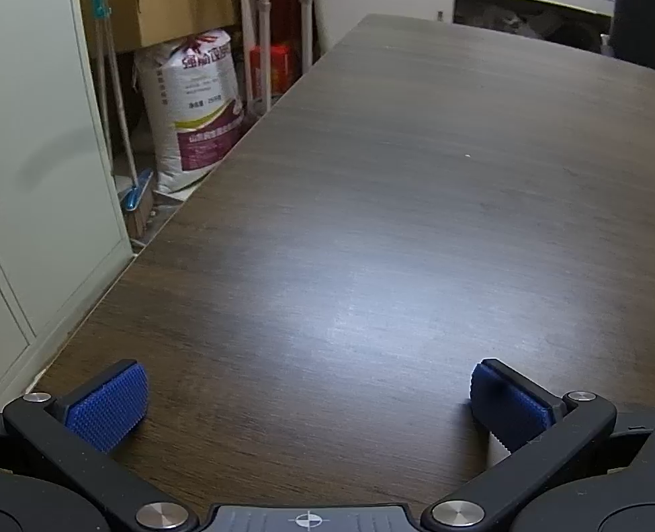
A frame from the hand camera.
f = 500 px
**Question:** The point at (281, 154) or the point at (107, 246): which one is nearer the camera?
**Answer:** The point at (281, 154) is the nearer one.

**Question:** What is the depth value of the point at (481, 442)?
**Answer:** About 14.0 cm.

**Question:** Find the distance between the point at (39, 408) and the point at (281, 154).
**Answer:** About 20.8 cm apart.

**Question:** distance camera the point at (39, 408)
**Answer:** 8.7 cm, roughly.

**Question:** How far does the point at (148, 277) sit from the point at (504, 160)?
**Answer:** 20.5 cm

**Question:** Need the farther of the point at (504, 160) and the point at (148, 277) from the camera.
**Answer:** It would be the point at (504, 160).

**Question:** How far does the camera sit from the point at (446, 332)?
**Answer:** Around 17.5 cm.

